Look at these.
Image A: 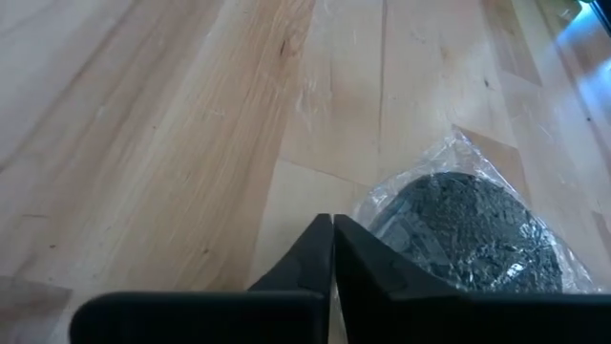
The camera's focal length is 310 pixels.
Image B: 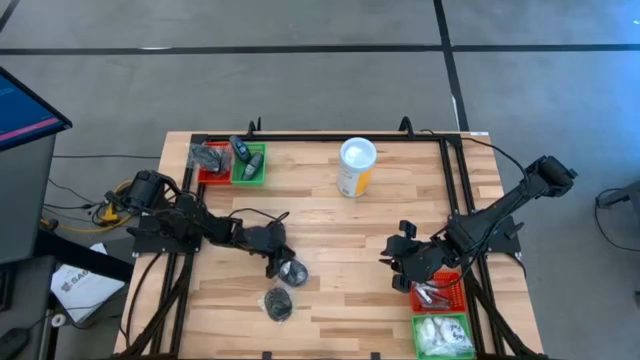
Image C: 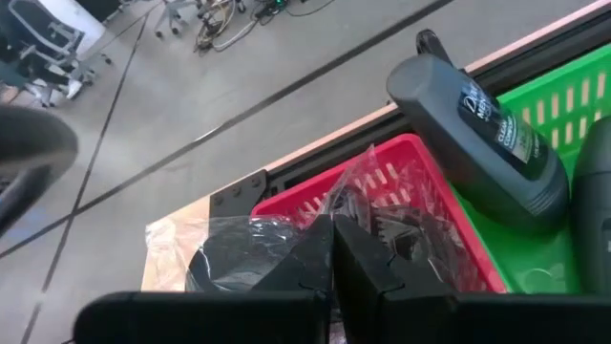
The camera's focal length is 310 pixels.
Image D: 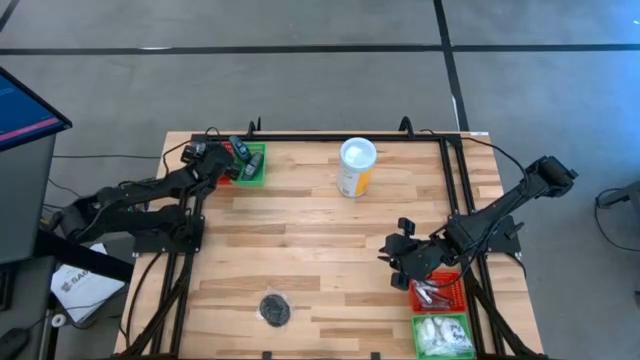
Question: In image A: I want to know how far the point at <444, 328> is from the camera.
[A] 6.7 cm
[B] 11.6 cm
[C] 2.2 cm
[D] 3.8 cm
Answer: [D] 3.8 cm

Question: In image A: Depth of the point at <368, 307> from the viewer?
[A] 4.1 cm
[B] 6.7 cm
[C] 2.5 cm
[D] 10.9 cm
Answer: [B] 6.7 cm

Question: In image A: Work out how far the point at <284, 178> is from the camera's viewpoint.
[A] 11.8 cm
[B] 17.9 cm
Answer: [A] 11.8 cm

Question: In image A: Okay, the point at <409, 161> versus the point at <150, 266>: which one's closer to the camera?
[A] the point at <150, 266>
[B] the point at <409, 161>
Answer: [A] the point at <150, 266>

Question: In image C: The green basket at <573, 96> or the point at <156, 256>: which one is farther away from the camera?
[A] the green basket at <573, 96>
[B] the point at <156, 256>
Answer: [B] the point at <156, 256>

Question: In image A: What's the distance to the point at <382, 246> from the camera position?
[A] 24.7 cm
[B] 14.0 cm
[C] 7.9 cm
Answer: [C] 7.9 cm

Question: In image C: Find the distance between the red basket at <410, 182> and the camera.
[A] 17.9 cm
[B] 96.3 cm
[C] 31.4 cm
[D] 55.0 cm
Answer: [A] 17.9 cm

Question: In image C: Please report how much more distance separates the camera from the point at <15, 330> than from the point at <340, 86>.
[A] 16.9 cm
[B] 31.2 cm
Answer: [B] 31.2 cm

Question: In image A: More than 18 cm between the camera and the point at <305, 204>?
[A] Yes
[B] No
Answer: [B] No

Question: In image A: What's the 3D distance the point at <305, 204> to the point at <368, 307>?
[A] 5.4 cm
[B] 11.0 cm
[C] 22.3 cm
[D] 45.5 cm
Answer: [A] 5.4 cm

